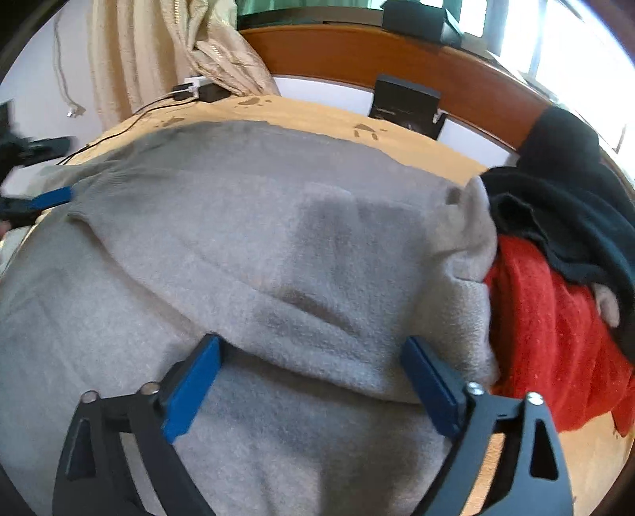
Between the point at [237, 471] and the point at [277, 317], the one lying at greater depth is the point at [277, 317].
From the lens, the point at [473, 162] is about eleven inches away.
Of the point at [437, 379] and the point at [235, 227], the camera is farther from the point at [235, 227].
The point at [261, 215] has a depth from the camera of seven inches.
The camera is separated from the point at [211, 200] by seven inches.
